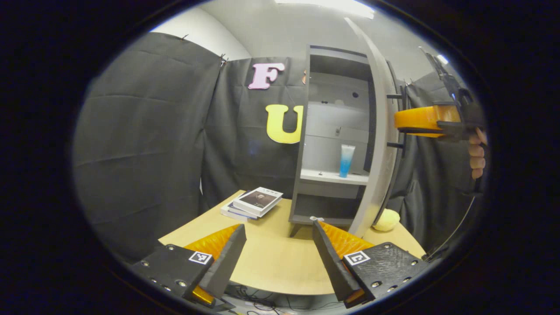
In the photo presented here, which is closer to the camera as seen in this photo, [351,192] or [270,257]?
[270,257]

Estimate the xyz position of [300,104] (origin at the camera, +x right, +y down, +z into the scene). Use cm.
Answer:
(17.2, -48.7, 100.8)

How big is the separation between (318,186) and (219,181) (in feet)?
2.52

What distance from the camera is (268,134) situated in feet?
3.45

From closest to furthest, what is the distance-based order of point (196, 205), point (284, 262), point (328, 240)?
point (328, 240), point (284, 262), point (196, 205)

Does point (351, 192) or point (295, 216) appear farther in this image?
point (351, 192)

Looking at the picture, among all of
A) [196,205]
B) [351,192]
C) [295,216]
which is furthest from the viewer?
[196,205]

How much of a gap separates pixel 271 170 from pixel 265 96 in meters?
0.69

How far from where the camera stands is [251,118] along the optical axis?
1061 mm

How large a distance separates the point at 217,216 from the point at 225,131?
728mm

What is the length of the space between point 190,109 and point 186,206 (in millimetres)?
861

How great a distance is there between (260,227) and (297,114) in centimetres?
90.5

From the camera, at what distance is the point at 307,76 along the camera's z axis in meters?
0.44

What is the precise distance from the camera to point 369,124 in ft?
2.27

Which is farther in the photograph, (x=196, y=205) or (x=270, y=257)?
(x=196, y=205)

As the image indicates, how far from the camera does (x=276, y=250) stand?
0.48 metres

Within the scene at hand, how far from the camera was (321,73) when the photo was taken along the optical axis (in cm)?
70.0

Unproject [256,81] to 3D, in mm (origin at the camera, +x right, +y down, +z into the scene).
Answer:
(-200, -785, 1050)

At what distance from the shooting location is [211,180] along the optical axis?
107.8 cm

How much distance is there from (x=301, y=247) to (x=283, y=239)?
0.10 metres

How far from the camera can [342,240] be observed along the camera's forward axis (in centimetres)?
9.6

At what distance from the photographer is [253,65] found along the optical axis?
103.5 centimetres

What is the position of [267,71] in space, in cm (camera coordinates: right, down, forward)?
(-10.6, -90.9, 103.4)
